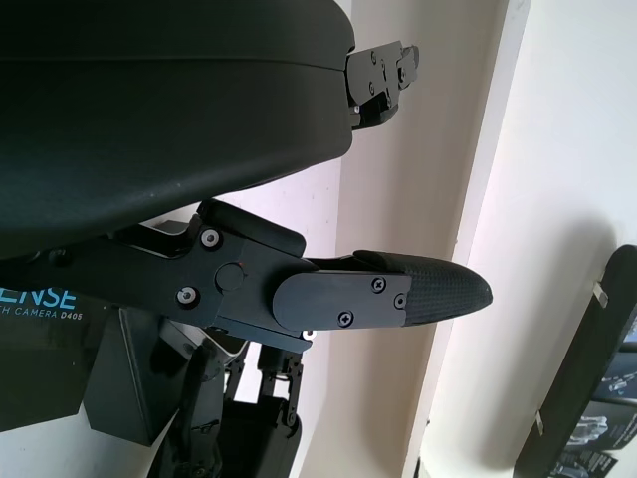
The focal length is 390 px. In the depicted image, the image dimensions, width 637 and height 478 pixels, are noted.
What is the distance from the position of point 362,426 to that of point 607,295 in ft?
2.237

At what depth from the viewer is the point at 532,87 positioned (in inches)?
23.19

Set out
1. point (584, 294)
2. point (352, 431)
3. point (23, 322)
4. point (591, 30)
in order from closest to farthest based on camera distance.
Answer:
1. point (23, 322)
2. point (591, 30)
3. point (584, 294)
4. point (352, 431)

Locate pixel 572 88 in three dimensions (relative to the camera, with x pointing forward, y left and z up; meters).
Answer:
(0.582, -0.384, 0.220)

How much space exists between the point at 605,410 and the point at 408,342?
17.42 inches

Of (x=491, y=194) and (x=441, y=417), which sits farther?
(x=441, y=417)

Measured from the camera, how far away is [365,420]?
1.050m

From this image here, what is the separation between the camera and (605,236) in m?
0.684

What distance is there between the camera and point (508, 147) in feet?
2.089

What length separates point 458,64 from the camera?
0.601 metres

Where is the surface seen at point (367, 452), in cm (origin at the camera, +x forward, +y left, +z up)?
(111.3, -14.3, -62.5)

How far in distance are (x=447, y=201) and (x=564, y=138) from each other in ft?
0.671

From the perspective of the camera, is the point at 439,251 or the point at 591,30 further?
the point at 439,251

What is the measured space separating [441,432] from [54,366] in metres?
1.070

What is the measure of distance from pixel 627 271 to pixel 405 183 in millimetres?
403

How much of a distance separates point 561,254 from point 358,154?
1.367 ft

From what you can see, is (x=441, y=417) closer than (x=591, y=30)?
No

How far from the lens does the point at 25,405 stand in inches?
4.80

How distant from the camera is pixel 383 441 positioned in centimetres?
107.0

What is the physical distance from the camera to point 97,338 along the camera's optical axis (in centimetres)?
14.4

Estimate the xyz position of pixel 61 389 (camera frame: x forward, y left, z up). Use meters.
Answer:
(0.130, 0.086, -0.052)

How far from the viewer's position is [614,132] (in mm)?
602

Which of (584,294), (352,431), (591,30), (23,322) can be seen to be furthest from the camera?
(352,431)
